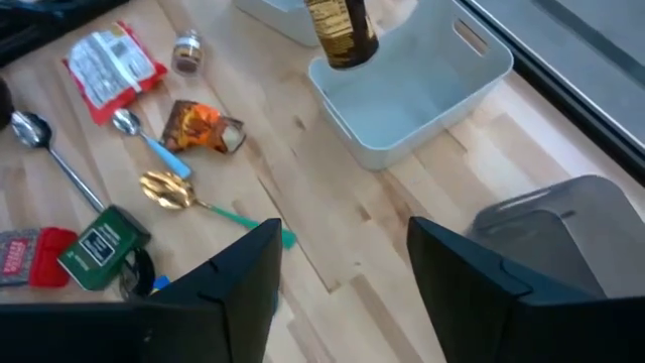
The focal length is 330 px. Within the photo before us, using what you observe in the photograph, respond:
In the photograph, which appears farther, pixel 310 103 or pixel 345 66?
pixel 310 103

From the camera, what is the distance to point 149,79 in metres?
0.459

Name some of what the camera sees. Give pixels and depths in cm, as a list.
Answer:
- white bin [423,96]: 42.8 cm

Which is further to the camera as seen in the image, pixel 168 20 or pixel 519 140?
pixel 168 20

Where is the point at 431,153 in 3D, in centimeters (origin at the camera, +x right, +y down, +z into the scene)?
(13.7, -3.1, 40.4)

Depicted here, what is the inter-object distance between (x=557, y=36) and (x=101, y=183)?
74.94 inches

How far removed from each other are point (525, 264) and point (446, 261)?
33.7 cm

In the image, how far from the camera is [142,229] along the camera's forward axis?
1.281 feet

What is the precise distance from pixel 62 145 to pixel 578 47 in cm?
195.1

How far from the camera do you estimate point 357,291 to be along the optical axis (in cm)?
35.8

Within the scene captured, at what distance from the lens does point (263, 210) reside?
399 mm

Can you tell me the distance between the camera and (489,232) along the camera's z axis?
12.30 inches

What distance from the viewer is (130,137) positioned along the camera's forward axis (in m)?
0.450

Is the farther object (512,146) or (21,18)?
(21,18)

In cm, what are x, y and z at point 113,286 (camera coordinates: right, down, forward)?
(-24.3, 12.6, 38.1)

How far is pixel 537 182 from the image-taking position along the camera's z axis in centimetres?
38.1

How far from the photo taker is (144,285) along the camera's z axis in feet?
1.186

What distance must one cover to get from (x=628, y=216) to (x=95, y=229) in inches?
21.33
